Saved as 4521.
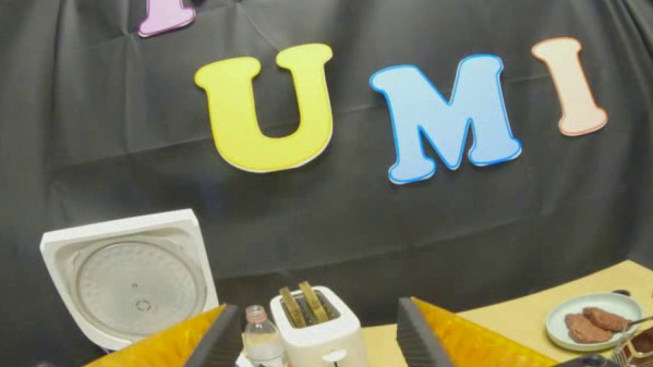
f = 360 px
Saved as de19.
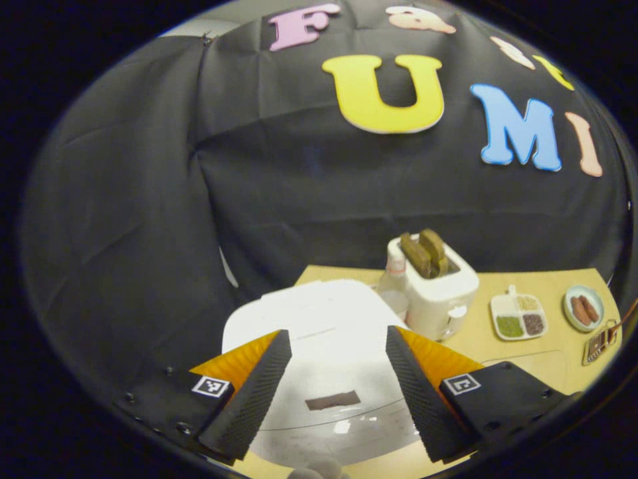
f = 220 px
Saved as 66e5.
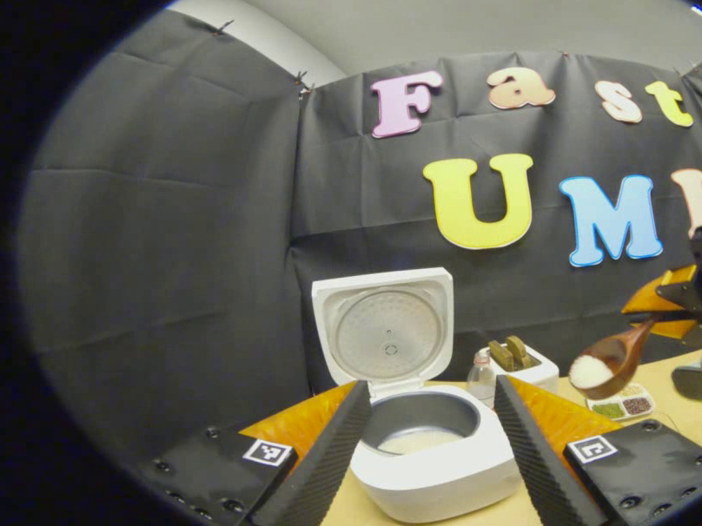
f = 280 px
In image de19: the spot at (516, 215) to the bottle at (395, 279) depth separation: 118 millimeters
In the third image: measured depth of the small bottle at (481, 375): 493 millimeters
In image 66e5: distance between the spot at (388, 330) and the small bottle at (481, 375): 234 millimeters
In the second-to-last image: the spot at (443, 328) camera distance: 339 millimeters
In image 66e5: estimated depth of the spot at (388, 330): 502 millimeters
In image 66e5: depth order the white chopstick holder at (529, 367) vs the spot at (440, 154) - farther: the spot at (440, 154)
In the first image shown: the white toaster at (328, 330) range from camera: 547 millimeters
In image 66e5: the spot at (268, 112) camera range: 955 millimeters
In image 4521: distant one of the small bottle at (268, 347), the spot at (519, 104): the spot at (519, 104)
